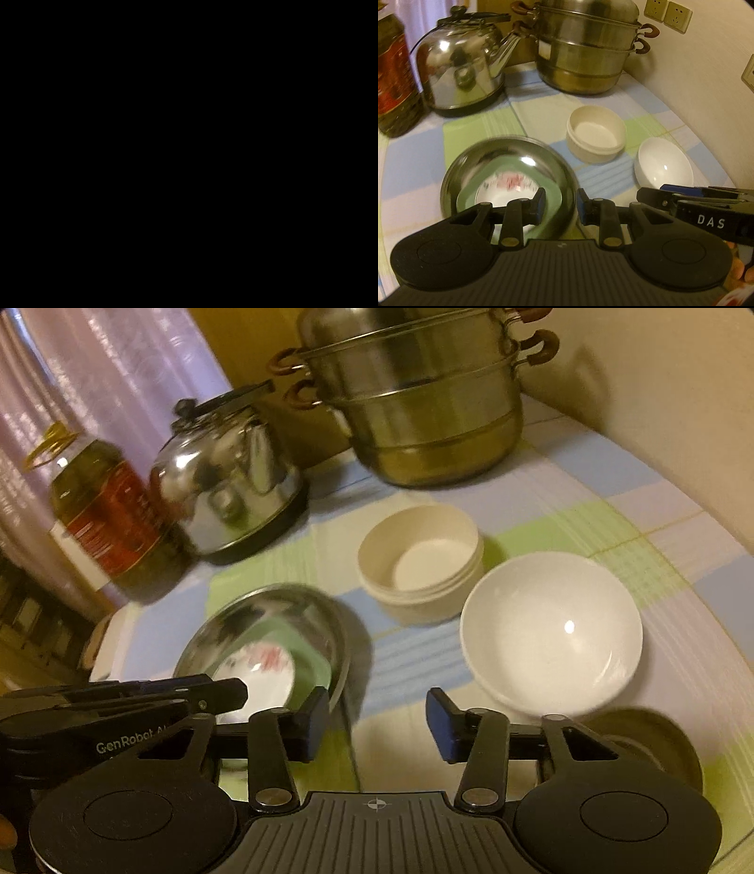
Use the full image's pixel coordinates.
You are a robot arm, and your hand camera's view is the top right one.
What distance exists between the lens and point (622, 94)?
0.49 m

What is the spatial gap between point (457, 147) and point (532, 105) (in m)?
0.20

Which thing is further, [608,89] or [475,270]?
[608,89]

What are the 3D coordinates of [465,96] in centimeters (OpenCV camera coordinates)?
(-21.1, -11.3, 33.0)

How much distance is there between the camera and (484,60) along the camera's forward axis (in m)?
0.31

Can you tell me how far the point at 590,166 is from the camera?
1.050ft

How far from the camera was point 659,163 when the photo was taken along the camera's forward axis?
298mm

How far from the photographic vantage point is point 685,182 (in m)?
0.26

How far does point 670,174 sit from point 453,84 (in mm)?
476

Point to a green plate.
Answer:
(553, 195)

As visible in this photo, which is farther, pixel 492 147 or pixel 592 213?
pixel 492 147

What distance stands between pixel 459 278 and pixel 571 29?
1.326ft

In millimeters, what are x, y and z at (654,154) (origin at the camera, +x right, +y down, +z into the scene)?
(175, 11, 298)

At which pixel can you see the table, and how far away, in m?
(413, 164), 0.259 m

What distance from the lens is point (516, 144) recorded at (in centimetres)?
29.7

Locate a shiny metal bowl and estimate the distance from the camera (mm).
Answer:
[456,170], 242 mm

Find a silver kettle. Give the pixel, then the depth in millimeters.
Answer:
[460,75], 297 millimeters

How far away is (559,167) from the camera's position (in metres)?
0.29

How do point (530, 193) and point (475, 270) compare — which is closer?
point (475, 270)

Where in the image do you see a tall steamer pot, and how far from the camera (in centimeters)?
[589,51], 34.2 centimeters

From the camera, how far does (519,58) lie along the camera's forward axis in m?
0.52

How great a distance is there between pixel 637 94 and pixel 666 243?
0.54m
